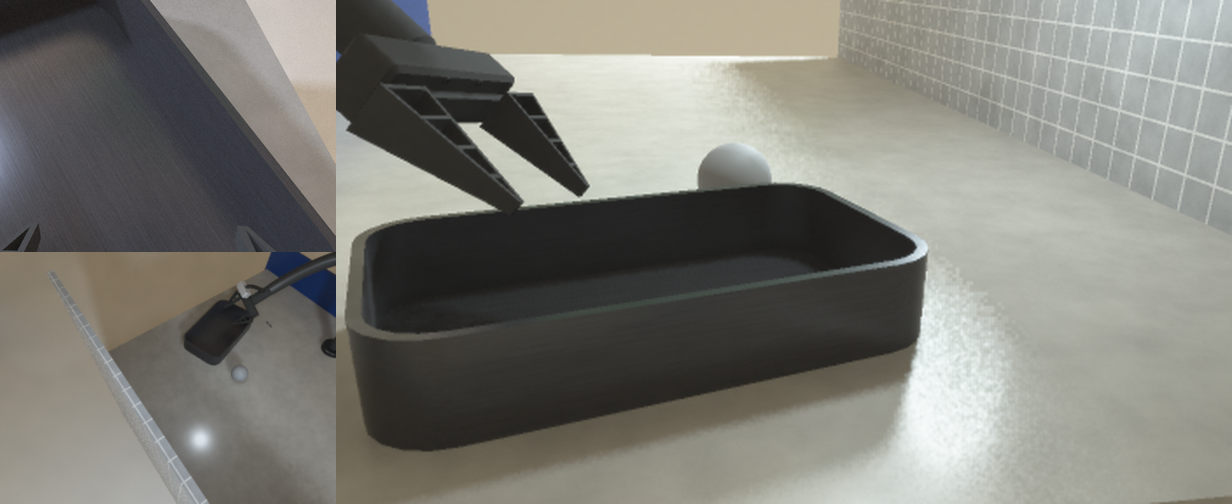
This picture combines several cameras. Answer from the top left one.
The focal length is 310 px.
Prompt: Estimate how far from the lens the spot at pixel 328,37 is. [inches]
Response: 59.3 in from the camera.

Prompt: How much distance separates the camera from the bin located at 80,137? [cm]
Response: Somewhere near 22.8 cm.

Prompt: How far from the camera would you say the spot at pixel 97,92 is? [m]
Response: Close to 0.245 m.

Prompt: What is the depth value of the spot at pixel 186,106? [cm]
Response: 24.5 cm from the camera.

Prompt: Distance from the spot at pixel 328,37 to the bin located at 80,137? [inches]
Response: It comes to 62.2 in.

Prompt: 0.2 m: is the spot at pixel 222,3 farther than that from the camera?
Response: Yes

